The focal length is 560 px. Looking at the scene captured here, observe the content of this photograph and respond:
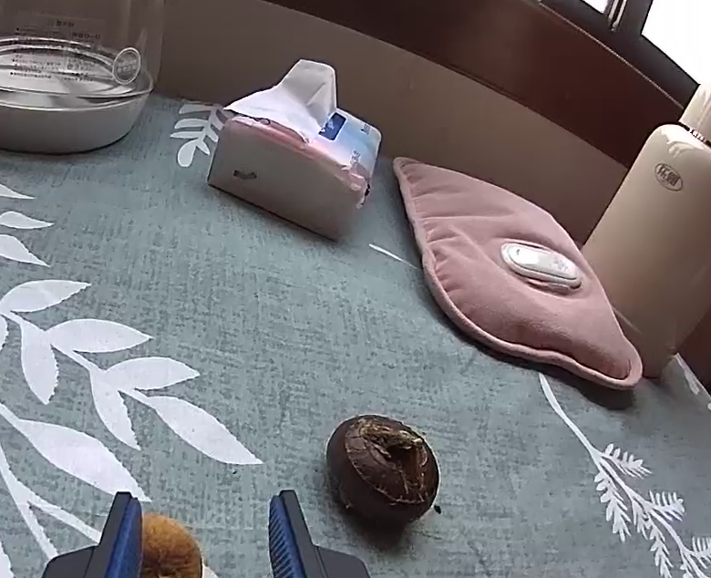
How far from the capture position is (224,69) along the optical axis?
0.503 meters

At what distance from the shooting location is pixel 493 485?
0.228m

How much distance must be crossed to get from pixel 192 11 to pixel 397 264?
1.052 ft

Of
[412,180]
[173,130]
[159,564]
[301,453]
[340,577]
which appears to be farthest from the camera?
[412,180]

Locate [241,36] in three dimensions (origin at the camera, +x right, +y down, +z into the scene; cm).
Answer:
(-9.5, -24.4, 49.2)

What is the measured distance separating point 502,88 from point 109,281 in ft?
1.620

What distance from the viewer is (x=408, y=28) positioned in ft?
1.709

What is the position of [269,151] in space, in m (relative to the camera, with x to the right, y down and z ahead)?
(-0.048, -0.081, 0.323)

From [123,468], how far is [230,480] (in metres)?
0.035

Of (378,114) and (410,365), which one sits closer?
(410,365)

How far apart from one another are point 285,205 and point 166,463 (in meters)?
0.204

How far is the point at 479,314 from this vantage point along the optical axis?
0.317 meters

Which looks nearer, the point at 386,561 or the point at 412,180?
the point at 386,561

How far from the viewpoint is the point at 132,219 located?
0.861ft

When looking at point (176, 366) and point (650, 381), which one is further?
point (650, 381)

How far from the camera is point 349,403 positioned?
0.227 meters

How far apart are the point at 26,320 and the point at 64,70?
20.8 centimetres

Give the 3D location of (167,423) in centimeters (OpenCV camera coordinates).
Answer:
(-6.2, 4.5, 17.6)

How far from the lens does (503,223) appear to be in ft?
1.302

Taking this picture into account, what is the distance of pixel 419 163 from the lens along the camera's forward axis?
18.82 inches

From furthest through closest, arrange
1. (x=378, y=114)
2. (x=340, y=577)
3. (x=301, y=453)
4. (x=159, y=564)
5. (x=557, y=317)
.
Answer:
(x=378, y=114)
(x=557, y=317)
(x=301, y=453)
(x=159, y=564)
(x=340, y=577)

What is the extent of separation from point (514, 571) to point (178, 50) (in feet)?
1.629

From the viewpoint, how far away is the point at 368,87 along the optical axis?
0.546m
